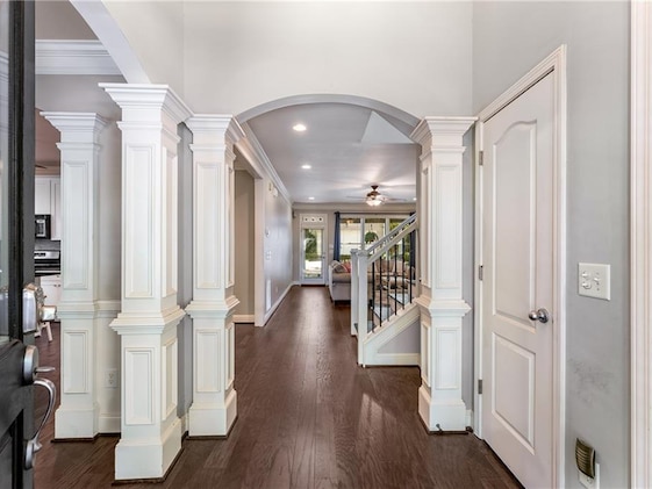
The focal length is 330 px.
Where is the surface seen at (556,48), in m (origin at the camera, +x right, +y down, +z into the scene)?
(1.07, -0.91, 1.51)

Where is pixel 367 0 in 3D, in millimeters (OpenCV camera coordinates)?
(286, -1651, 2240)

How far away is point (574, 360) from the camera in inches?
55.6

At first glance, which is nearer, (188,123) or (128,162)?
(128,162)

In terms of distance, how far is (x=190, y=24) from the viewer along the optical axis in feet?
7.31

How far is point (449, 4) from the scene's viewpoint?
2.28 m

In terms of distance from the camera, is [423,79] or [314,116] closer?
[423,79]

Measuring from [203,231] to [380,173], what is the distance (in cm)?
458

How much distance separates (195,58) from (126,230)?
1257 millimetres

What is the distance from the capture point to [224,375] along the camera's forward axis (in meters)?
2.26

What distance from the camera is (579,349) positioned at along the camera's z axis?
4.55 ft

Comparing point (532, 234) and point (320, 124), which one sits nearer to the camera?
point (532, 234)

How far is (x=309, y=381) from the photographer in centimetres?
314

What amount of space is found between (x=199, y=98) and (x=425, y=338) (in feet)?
7.57

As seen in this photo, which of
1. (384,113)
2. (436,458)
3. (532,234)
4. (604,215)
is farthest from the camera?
(384,113)

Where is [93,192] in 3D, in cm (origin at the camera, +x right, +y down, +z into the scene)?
(-153, -34, 222)

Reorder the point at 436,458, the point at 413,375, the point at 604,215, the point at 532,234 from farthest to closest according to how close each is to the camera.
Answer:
the point at 413,375, the point at 436,458, the point at 532,234, the point at 604,215

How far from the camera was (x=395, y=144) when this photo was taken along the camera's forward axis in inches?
175

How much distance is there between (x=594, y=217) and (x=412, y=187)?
6.60 metres

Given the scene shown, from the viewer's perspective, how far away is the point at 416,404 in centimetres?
269

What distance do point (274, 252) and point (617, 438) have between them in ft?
19.1

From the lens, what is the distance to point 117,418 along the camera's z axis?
230 cm

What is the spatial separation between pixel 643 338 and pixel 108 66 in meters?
3.15
